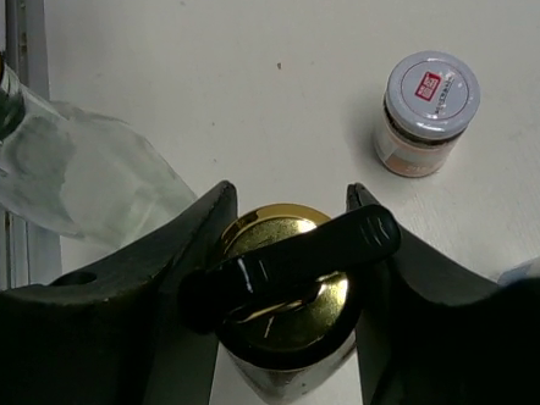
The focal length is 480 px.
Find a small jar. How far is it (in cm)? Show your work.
Location: (431, 95)
Edges: (384, 104), (467, 126)
Size in pixels = √((467 - 384)² + (126 - 104)²) = 86 px
True size ≈ 5.5 cm
Distance from the camera = focal length × true size / size in pixels = 480 × 5.5 / 86 = 30.7 cm
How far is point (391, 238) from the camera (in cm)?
9.3
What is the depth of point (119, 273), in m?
0.08
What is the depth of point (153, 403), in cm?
7.4
